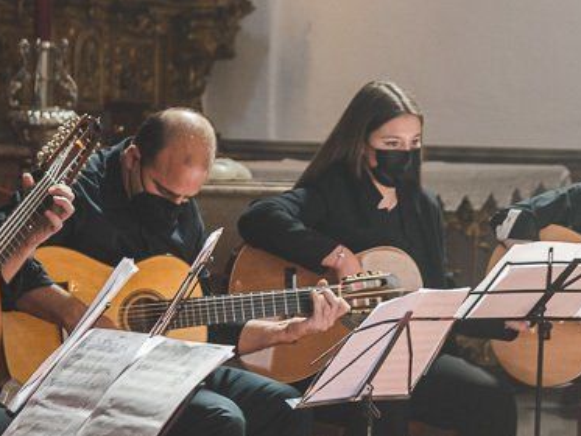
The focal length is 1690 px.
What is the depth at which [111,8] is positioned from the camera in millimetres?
8810

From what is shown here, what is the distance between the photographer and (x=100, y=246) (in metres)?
4.56

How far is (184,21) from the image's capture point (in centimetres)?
934

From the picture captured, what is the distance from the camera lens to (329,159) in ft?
16.7

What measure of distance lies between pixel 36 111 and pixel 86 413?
2.08 metres

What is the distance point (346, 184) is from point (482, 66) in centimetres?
488

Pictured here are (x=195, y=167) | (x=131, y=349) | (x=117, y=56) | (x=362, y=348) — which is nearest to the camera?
(x=131, y=349)

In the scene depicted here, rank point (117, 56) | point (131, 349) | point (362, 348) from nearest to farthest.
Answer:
point (131, 349) → point (362, 348) → point (117, 56)

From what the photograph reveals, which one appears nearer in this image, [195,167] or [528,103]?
[195,167]

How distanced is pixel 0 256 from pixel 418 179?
1524 mm

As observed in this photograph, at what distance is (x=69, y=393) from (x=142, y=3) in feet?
19.5

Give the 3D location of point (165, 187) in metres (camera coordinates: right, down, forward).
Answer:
(-0.34, -0.08, 4.56)

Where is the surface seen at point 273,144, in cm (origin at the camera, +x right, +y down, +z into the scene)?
(-10, -42, 967)

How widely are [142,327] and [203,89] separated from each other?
5.14 m

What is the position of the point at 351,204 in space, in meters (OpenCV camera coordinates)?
(0.18, -0.04, 5.04)

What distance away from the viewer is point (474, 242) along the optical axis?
876 centimetres

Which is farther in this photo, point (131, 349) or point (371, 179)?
point (371, 179)

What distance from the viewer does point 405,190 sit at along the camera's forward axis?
508cm

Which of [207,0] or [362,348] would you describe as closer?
[362,348]

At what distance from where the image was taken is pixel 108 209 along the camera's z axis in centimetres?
460

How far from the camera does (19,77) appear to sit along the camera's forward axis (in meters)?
5.16

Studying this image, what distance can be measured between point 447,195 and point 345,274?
3.71 meters

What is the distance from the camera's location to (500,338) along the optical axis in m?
4.98
